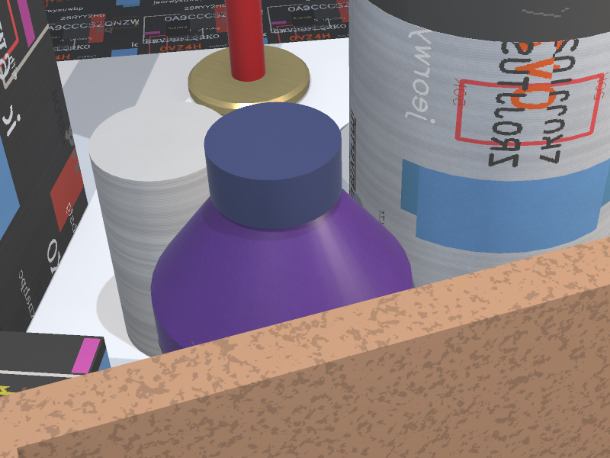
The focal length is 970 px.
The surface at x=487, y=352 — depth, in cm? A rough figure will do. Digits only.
19
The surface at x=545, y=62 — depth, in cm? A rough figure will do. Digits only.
21
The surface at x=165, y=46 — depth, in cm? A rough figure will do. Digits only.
231
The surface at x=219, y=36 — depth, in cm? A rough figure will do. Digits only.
234
